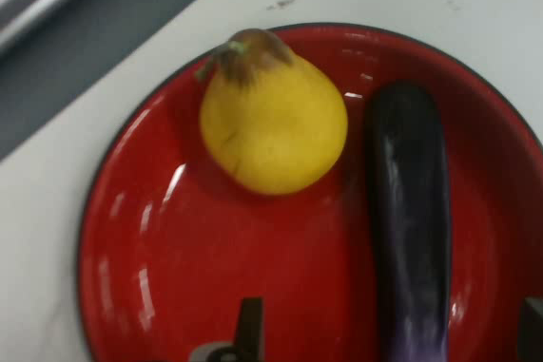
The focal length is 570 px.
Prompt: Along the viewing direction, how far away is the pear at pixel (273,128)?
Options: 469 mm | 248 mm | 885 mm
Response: 248 mm

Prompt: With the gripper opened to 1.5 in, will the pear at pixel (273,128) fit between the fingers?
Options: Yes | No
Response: No

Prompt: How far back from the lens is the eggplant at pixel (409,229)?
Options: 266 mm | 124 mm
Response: 266 mm

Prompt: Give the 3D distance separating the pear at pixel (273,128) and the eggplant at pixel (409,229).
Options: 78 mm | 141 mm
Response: 78 mm

